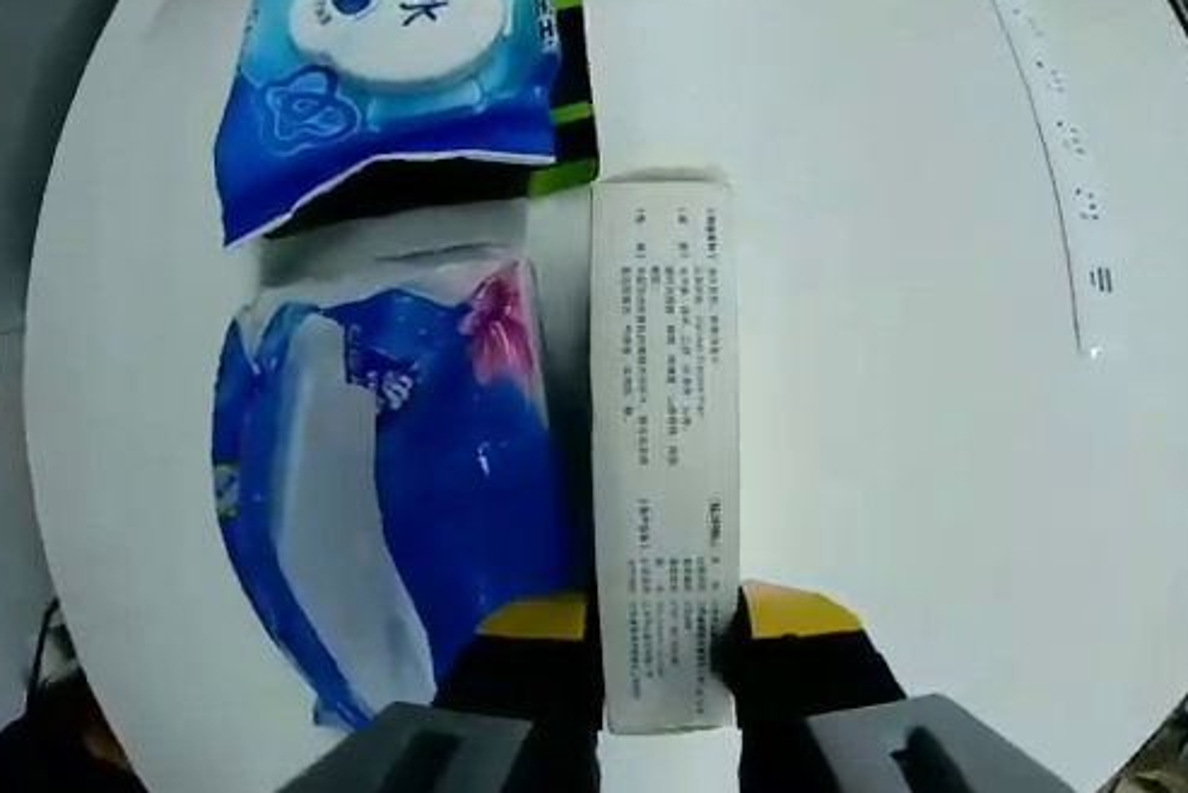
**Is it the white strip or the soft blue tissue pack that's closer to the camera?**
the soft blue tissue pack

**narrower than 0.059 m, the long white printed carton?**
yep

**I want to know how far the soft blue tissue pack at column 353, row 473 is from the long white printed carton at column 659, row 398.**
about 0.063 m

